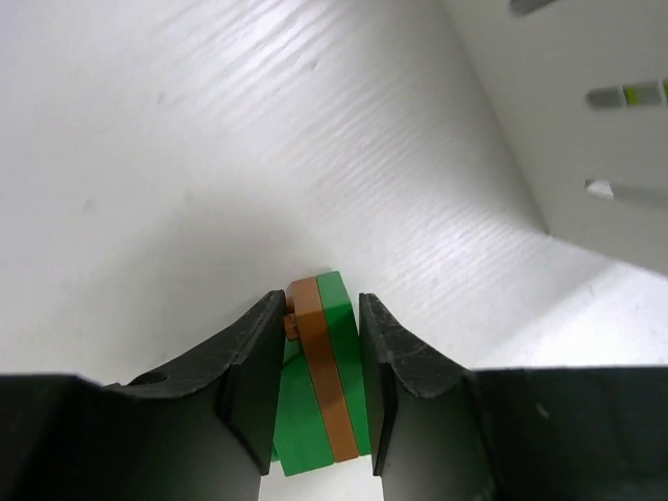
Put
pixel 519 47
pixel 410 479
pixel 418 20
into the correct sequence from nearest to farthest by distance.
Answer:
pixel 410 479 → pixel 519 47 → pixel 418 20

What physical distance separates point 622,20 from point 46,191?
17.5cm

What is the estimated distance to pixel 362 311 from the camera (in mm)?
131

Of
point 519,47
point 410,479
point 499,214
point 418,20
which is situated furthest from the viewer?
point 499,214

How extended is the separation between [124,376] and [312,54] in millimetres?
143

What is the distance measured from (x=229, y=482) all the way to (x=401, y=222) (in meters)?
0.114

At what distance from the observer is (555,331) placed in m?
0.197

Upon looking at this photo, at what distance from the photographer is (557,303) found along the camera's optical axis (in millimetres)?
193

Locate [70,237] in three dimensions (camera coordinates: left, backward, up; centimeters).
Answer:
(9.5, -14.5, 0.7)

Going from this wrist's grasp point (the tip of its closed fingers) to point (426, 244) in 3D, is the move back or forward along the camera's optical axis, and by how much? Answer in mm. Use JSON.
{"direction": "forward", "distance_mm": 22}

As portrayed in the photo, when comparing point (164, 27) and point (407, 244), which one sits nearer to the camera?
point (164, 27)

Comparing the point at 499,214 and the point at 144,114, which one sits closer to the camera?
the point at 144,114

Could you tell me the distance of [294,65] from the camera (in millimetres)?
144

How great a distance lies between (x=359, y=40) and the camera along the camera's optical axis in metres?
0.146

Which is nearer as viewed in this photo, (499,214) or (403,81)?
(403,81)

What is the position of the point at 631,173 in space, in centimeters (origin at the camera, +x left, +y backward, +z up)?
(-8.5, -11.6, 2.4)

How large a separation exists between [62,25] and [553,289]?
218mm

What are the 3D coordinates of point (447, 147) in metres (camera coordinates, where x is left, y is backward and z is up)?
(-0.044, -0.162, 0.043)

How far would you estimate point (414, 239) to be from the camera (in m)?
0.170

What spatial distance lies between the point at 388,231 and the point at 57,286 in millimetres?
127

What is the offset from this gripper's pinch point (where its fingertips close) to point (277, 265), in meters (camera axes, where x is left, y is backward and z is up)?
(0.018, -0.012, 0.013)

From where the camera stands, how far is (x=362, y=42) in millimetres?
146

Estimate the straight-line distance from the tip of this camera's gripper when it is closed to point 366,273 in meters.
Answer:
0.029

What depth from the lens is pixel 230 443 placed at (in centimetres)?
8.2

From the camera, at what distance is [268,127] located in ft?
0.485

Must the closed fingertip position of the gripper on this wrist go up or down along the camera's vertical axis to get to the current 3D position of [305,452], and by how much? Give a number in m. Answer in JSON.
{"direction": "down", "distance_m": 0.056}

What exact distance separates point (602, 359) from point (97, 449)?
0.233m
